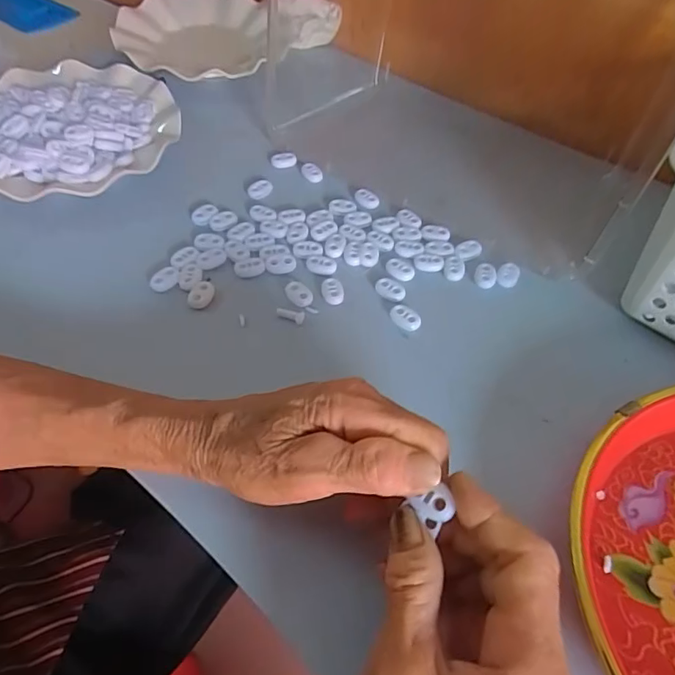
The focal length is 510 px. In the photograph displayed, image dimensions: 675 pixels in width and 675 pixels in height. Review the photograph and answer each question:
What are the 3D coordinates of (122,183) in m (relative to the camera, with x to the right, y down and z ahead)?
(-0.164, -0.118, 0.390)

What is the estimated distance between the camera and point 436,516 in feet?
0.68

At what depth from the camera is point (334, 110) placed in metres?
0.47

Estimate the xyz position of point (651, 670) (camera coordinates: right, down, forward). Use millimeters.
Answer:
(137, 146, 223)

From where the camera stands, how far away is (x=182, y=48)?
537 mm

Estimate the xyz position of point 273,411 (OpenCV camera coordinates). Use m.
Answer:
(-0.028, 0.032, 0.222)

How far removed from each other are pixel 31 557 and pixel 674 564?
1.439 ft

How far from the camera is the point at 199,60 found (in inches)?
20.85

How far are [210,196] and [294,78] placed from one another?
0.21 meters

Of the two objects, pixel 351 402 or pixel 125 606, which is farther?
pixel 125 606

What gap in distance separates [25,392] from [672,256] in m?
0.36

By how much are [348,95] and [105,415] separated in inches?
14.98

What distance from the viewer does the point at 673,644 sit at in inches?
9.01

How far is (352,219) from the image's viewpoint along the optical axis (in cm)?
40.0

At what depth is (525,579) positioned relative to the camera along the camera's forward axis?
17.8 centimetres

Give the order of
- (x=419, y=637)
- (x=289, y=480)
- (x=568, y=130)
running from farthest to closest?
(x=568, y=130) > (x=289, y=480) > (x=419, y=637)

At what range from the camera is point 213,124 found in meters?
0.48

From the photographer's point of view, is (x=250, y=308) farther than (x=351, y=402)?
Yes

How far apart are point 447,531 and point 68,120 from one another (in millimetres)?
429

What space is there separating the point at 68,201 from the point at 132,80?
0.17m

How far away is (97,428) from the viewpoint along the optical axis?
0.25 m

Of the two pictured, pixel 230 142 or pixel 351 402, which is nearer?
pixel 351 402

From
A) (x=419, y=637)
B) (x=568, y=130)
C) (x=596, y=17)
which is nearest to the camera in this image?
(x=419, y=637)
